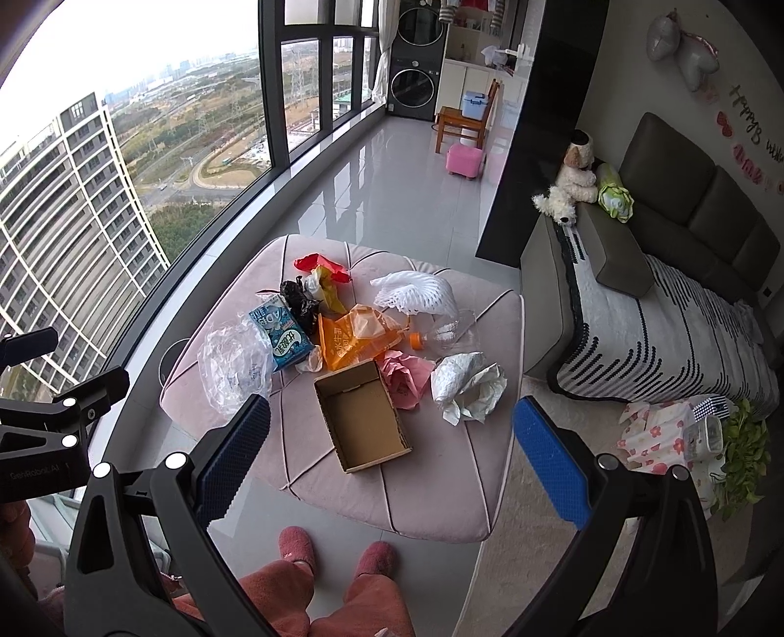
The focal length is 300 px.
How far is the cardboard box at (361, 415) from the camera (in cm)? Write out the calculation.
Real size: about 11.9 cm
Endpoints: (327, 428), (392, 405)
Apparent size = sqrt((392 - 327)^2 + (428 - 405)^2) = 69 px
Depth = focal length * real size / apparent size = 300 * 11.9 / 69 = 51.7 cm
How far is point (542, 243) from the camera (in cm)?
124.9
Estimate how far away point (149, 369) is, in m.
0.943
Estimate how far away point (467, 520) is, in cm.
39.6
